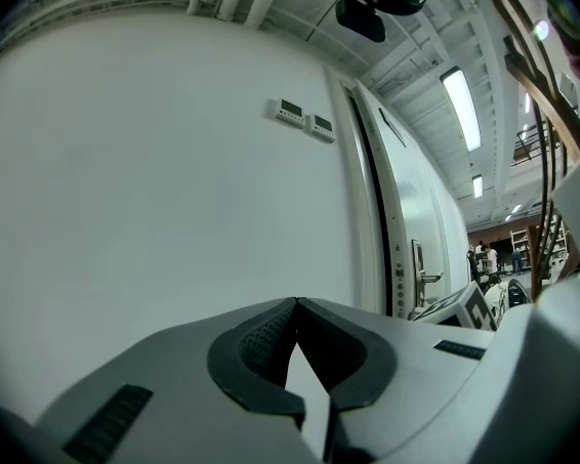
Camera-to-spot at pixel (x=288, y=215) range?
~31.4 cm

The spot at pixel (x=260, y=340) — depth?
~6.9 cm

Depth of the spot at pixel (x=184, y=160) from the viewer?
~23.5 cm

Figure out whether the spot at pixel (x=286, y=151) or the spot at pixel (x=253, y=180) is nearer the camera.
the spot at pixel (x=253, y=180)

